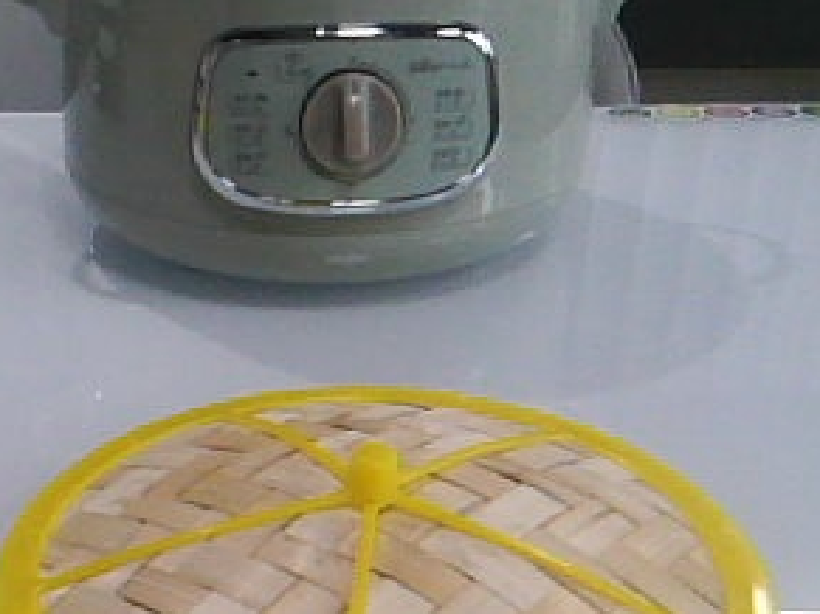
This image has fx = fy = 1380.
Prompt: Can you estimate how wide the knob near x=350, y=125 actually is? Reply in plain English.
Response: The real width of the knob near x=350, y=125 is roughly 4 cm.

